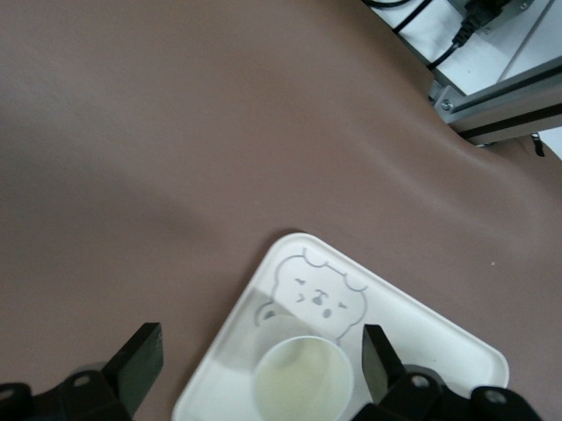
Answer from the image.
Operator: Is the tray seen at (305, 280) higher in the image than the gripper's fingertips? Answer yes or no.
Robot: yes
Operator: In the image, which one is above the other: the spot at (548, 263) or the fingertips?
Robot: the spot at (548, 263)
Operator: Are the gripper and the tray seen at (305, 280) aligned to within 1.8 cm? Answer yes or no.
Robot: no
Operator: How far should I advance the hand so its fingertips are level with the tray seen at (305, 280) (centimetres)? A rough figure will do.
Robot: 16 cm
